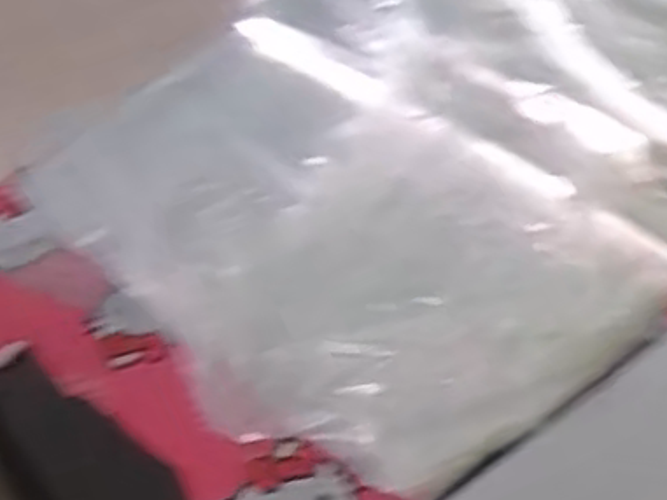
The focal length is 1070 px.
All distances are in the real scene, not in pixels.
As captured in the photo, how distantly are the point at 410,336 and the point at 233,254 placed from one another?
0.158 meters

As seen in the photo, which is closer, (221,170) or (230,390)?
(230,390)

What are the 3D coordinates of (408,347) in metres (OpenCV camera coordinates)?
(0.050, 0.064, 0.714)

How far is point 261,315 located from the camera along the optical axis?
2.465 feet

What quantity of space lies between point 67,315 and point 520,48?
415mm

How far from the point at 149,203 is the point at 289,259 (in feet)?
0.419

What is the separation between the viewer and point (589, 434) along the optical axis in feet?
2.179

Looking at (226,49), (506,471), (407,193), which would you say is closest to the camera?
(506,471)

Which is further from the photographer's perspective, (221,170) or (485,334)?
(221,170)

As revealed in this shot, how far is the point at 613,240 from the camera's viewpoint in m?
0.752

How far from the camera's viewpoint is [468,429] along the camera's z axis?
2.230 ft

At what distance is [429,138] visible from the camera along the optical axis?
833mm

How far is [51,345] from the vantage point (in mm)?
776

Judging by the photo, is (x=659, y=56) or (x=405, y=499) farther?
(x=659, y=56)

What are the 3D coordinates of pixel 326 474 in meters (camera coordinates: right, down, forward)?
(-0.004, 0.140, 0.681)

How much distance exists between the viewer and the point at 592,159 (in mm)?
812

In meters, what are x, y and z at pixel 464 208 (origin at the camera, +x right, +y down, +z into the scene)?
(0.097, -0.030, 0.788)

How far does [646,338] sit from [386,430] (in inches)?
7.28

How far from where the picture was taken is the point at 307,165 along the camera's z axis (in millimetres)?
840

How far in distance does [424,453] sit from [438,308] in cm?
10.5

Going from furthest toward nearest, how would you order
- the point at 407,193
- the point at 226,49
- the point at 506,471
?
the point at 226,49 → the point at 407,193 → the point at 506,471

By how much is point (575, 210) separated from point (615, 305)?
0.076 meters

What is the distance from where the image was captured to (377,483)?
0.673 meters
